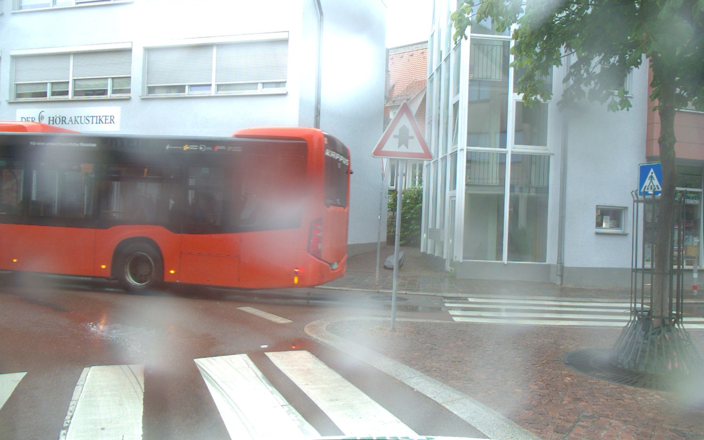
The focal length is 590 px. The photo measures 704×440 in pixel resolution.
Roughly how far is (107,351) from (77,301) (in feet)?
3.46

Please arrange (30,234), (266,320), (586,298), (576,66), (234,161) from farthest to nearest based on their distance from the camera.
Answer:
1. (586,298)
2. (30,234)
3. (234,161)
4. (266,320)
5. (576,66)

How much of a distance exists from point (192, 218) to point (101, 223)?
1.77 m

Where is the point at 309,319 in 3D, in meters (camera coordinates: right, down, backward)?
(-0.80, 1.62, -9.75)

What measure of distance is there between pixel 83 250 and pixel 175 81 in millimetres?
7535

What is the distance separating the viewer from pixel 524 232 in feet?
62.1

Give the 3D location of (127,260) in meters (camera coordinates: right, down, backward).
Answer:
(-4.22, 0.77, -10.85)

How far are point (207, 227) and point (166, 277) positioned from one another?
1.60 meters

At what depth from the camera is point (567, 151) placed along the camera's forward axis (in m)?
15.7

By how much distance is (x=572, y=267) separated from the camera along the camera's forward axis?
50.6 ft

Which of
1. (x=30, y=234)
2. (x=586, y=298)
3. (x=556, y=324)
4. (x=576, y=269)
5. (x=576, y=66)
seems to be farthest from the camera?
(x=576, y=269)

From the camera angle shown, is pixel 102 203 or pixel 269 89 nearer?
pixel 102 203

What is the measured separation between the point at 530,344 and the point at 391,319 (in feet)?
6.90

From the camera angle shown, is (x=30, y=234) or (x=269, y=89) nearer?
(x=30, y=234)

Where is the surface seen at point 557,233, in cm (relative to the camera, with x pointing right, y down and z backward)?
(547, 44, -1618)

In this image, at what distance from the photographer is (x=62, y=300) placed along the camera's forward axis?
10.9 m

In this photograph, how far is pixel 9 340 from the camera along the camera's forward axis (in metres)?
11.2

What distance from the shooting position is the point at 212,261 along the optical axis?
10.5 meters

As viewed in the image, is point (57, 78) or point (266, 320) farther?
point (57, 78)

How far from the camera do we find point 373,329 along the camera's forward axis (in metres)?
7.99

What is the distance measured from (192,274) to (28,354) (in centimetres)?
357

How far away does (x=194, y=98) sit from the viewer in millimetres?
16819

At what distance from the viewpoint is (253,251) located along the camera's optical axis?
10385mm
